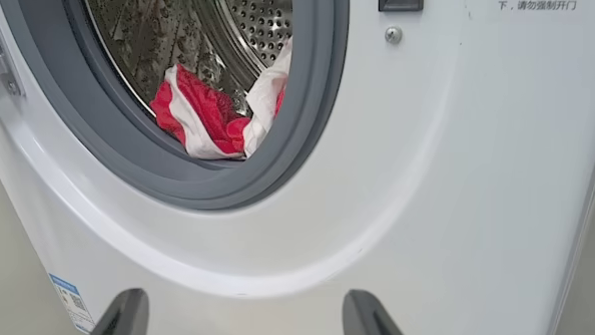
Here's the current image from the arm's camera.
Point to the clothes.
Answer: <204, 119>
